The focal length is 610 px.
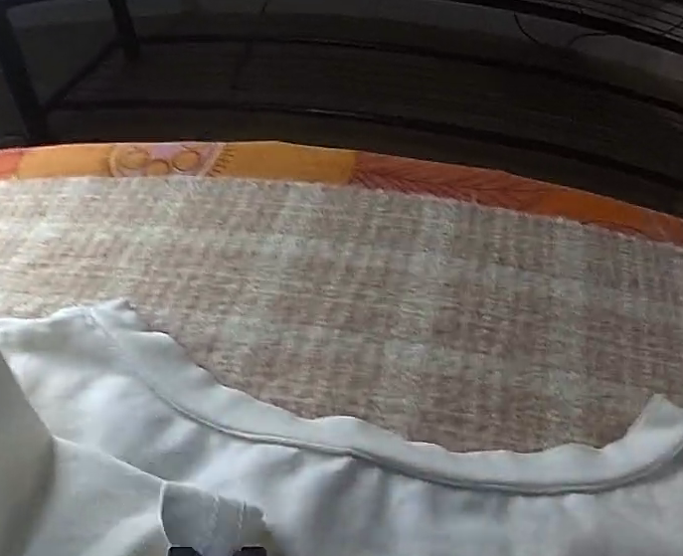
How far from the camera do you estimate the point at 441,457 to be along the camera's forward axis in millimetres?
143

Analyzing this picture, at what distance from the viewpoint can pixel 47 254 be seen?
212 millimetres

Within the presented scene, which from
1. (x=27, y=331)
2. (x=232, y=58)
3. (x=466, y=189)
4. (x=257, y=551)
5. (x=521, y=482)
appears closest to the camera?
(x=257, y=551)

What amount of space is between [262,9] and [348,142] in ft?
1.601

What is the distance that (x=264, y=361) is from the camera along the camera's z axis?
0.569 feet

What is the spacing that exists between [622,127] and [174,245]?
87.8 centimetres

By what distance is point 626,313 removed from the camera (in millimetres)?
188

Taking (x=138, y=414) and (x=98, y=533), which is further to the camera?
(x=138, y=414)

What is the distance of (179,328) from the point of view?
18.3cm

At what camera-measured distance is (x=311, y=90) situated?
2.991ft

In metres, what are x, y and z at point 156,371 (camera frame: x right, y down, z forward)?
(-0.051, 0.026, 0.163)

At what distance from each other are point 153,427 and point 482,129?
30.76 inches

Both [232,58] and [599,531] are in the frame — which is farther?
[232,58]

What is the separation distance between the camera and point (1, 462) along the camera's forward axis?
13.0 centimetres

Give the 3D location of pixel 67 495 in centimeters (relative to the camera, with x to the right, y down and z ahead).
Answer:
(-6.8, 5.3, 13.4)

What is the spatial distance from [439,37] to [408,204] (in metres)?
0.914

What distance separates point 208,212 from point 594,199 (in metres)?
0.150

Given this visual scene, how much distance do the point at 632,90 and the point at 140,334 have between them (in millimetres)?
1040

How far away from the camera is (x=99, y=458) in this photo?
0.463ft

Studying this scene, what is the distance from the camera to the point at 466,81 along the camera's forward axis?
939mm

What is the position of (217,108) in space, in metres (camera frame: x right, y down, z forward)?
(-0.174, -0.258, 0.881)

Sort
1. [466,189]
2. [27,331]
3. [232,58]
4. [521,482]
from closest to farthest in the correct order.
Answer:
[521,482] < [27,331] < [466,189] < [232,58]

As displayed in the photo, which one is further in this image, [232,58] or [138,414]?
[232,58]
